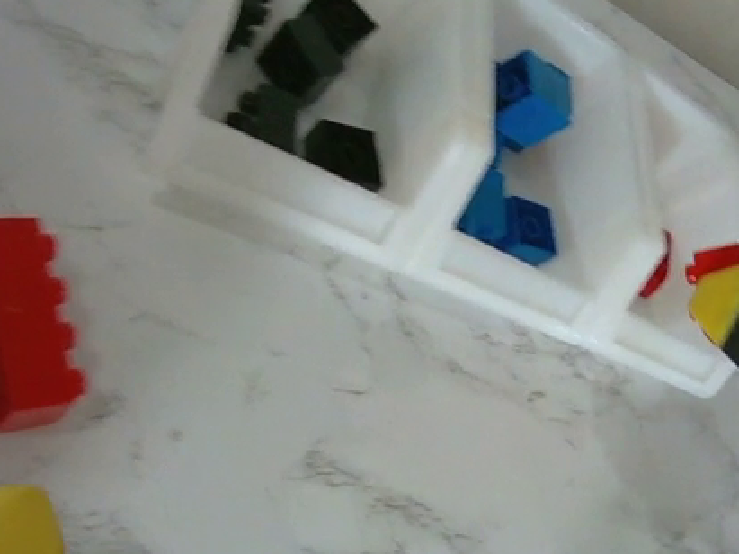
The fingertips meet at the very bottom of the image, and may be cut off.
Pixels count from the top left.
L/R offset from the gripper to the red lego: 12.8 centimeters to the right.
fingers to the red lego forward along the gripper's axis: 20.2 centimeters.
